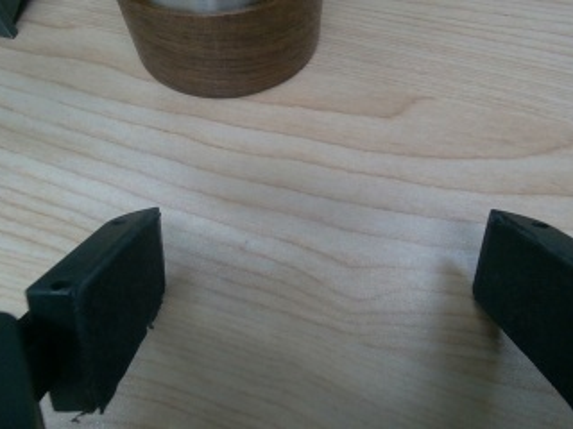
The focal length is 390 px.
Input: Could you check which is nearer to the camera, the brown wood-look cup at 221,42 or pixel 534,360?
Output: pixel 534,360
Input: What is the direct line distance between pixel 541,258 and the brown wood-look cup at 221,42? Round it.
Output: approximately 0.10 m
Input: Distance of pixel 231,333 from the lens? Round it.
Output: approximately 0.10 m
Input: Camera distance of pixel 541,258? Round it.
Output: approximately 0.07 m
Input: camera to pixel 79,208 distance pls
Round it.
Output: approximately 0.11 m
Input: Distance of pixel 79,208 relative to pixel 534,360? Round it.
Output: approximately 0.12 m
